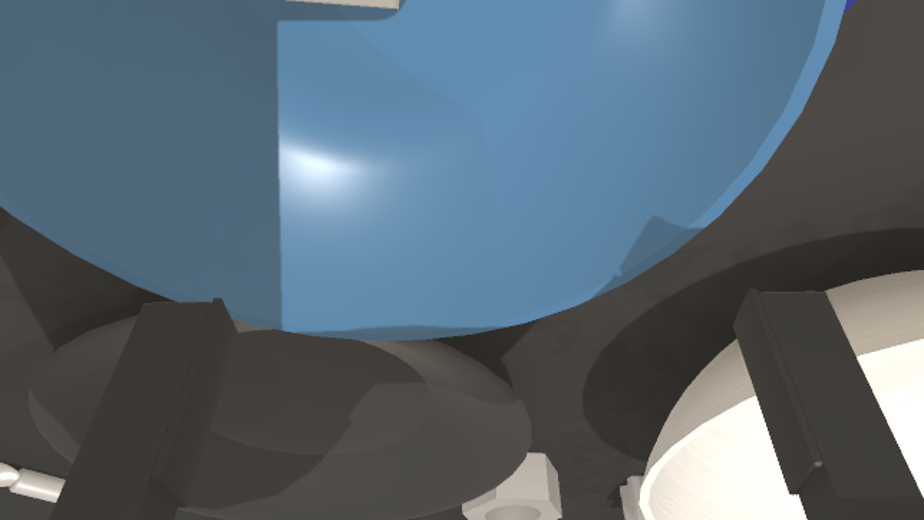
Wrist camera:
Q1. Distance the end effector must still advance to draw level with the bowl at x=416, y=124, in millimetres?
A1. 55 mm

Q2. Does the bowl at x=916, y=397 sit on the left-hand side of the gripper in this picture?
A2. no

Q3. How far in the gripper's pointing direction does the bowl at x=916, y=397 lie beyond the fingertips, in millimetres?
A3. 62 mm

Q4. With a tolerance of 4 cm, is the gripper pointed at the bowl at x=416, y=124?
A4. yes

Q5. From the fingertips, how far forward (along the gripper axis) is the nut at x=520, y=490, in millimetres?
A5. 49 mm

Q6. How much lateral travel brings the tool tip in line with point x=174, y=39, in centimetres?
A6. left: 5.9 cm

